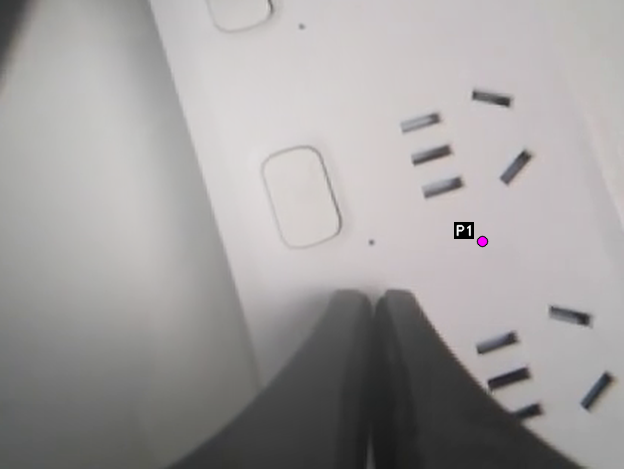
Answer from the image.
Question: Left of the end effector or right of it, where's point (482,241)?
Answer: Relative to my fingers, point (482,241) is on my right.

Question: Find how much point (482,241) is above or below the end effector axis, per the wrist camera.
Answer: The TCP, moving up or down in the tool frame to center on point (482,241), needs to go 0.021 m up.

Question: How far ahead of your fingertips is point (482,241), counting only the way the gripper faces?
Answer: The approach-axis offset between the TCP and point (482,241) is 0.011 m.

